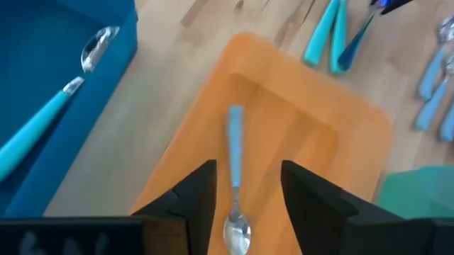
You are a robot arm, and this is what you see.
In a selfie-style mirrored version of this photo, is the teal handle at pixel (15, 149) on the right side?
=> Yes
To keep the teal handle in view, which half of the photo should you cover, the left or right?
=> Right
